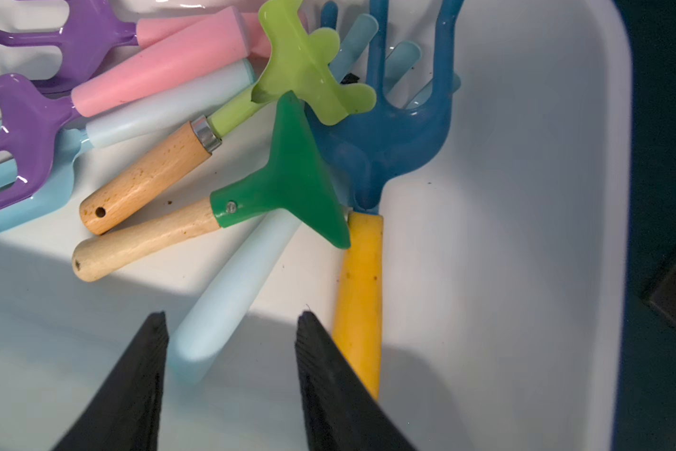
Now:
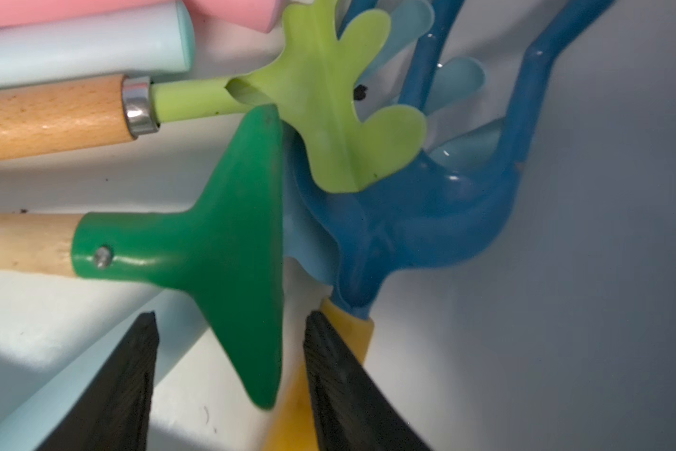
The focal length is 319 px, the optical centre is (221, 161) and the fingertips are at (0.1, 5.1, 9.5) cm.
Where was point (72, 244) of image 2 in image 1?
[212, 208]
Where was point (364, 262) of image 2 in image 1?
[369, 181]
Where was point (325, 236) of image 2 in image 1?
[340, 177]
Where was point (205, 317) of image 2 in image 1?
[295, 215]
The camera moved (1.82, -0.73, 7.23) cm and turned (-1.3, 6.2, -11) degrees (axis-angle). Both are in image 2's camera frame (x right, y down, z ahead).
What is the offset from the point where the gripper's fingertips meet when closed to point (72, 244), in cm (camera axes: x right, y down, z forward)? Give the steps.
In image 1: (212, 208)
Lens distortion: small
Without the rotation = (212, 208) rotated by (1.3, -6.2, 11) degrees = (169, 195)
Parallax in x = 169 - 72 = 97 px
Pixels from centre = 169 - 221 = -52 px
Depth = (focal length × move right - pixels from centre × move ahead) / parallax = (319 × 1.82 - (-52) × 7.23) / 97 = (580.58 - (-375.96)) / 97 = 956.54 / 97 = 9.9 cm
Right of the camera ≈ -4.6 cm
Down from the camera ≈ 2.4 cm
Offset = (right, down, depth) - fingertips = (-4.6, 2.4, 9.9) - (0.1, 5.1, 9.5) = (-4.7, -2.7, 0.4) cm
Between the fingers? no
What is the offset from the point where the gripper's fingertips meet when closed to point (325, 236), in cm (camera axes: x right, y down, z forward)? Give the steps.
In image 1: (340, 177)
Lens distortion: small, but non-square pixels can throw off triangulation
Depth ≈ 11.4 cm
Right of the camera ≈ 3.7 cm
Down from the camera ≈ 2.5 cm
Offset = (right, down, depth) - fingertips = (3.7, 2.5, 11.4) - (0.1, 5.1, 9.5) = (3.6, -2.6, 1.9) cm
Between the fingers? no
